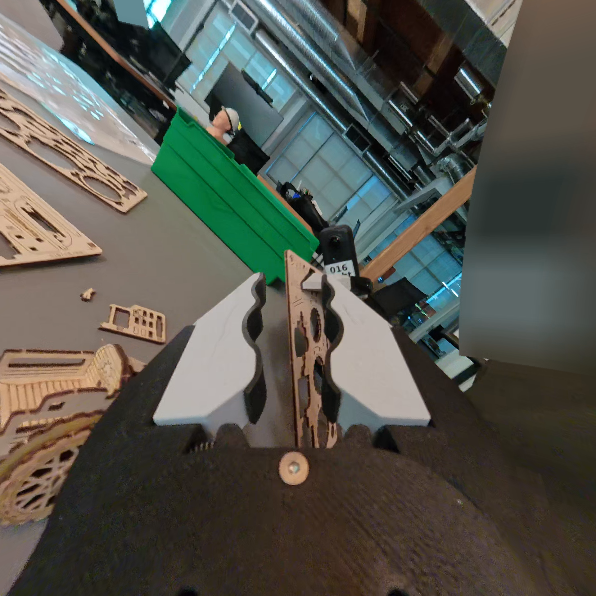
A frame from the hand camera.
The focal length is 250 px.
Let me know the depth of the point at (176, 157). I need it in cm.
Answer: approx. 38.4 centimeters
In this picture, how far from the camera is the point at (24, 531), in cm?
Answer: approx. 7.8 centimeters
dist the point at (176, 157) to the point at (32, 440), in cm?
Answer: approx. 41.8 centimeters
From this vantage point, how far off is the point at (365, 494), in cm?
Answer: approx. 4.7 centimeters
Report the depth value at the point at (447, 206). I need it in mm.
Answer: approx. 2497 millimeters
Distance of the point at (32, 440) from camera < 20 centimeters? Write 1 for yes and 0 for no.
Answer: 1
